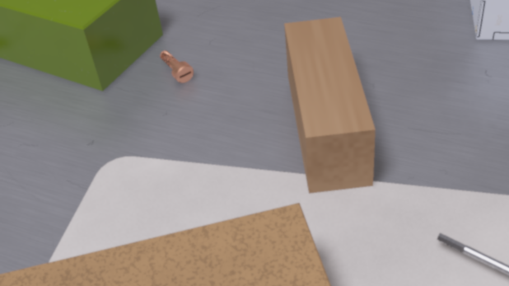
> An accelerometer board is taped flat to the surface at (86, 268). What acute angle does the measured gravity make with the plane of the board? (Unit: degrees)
Roughly 90°
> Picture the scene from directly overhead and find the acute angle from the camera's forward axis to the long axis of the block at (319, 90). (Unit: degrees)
Roughly 1°
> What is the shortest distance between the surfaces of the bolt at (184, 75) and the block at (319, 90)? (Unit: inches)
Roughly 1.8 inches
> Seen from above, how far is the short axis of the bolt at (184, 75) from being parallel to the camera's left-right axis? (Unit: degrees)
Roughly 30°
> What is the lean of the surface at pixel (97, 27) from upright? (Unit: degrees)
Roughly 0°
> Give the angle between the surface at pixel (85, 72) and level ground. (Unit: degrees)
Roughly 90°
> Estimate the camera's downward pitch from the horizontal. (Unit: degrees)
Roughly 44°
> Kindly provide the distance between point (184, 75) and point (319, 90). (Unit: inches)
Roughly 3.4 inches
